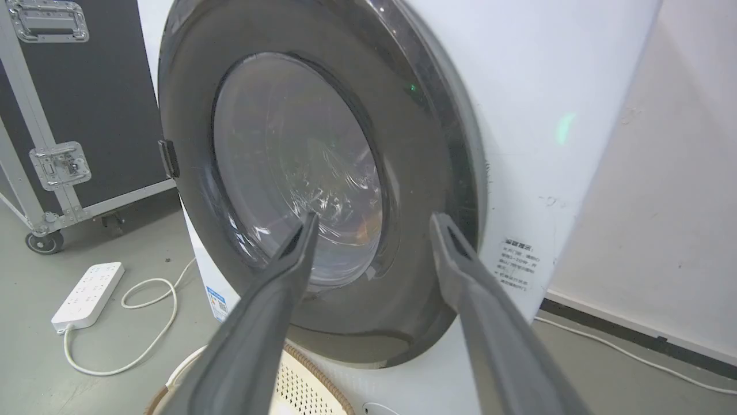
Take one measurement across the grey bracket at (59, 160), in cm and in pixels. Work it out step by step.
Real size ~ 12.5 cm
Edge pixels: (55, 146), (67, 186)
Size in the image = sqrt((67 - 55)**2 + (186 - 146)**2) = 42 px
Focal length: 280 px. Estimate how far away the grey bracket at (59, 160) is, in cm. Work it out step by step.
Distance = focal length * real size / size in the image = 280 * 12.5 / 42 = 83.3 cm
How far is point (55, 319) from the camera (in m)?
0.67
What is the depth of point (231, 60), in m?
0.33
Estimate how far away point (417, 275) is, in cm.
25.7
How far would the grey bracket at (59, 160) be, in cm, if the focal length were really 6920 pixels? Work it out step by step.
Distance = focal length * real size / size in the image = 6920 * 12.5 / 42 = 2059.5 cm
